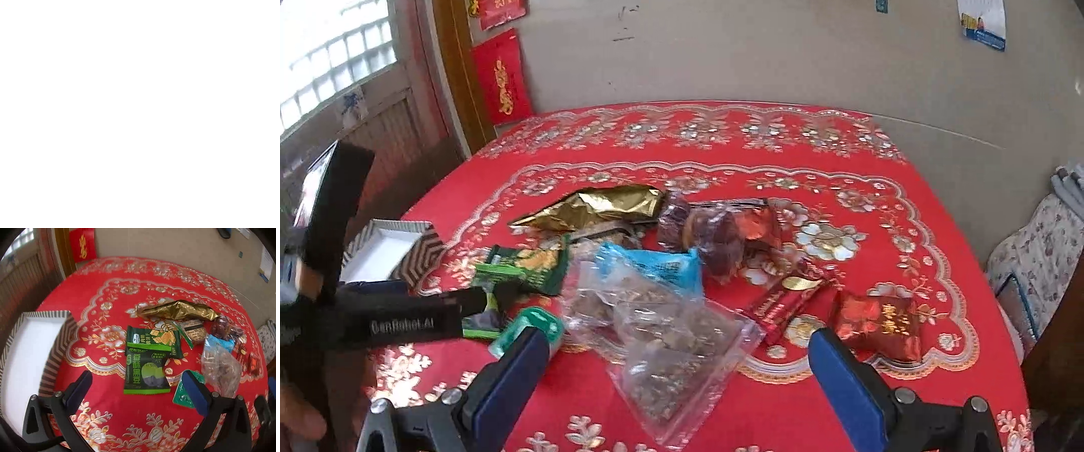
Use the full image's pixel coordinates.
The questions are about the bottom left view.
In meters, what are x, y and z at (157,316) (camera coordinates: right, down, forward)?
(0.042, -0.049, 0.201)

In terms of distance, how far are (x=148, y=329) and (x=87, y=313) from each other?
0.13 m

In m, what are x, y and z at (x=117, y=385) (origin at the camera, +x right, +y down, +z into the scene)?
(-0.027, 0.061, 0.140)

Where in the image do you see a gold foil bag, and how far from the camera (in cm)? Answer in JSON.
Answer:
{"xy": [176, 311], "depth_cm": 18.9}

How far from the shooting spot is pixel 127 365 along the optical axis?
141mm

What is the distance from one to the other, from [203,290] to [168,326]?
261 millimetres

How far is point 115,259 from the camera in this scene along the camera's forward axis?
1.360ft

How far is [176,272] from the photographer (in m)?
0.35

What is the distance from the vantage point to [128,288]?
257 mm

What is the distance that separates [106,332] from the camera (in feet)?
0.60

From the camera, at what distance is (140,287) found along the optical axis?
0.858 feet

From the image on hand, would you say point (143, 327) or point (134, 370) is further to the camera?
point (143, 327)

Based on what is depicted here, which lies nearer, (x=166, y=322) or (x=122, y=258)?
(x=166, y=322)

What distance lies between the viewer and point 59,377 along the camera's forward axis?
0.442 feet

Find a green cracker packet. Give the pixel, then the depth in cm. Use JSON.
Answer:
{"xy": [153, 341], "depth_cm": 16.5}

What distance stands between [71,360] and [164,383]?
14.9 centimetres

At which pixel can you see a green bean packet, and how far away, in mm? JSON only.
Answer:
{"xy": [146, 374], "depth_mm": 135}

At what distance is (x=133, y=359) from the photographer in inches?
5.54

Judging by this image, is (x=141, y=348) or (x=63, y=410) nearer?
(x=63, y=410)

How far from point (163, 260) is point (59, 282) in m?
0.64
